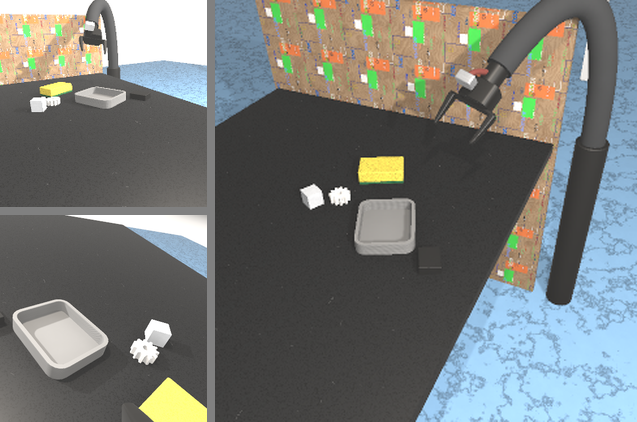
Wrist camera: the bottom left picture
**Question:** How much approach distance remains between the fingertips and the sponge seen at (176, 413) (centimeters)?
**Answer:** about 14.7cm

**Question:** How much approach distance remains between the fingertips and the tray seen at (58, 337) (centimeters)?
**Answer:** about 26.3cm

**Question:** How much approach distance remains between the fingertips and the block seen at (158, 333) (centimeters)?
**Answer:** about 28.4cm

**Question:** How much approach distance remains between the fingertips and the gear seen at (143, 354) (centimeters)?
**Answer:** about 24.7cm

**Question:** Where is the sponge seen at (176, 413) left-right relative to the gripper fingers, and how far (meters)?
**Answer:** right: 0.157m

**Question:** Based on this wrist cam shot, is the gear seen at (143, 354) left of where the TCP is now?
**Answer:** no

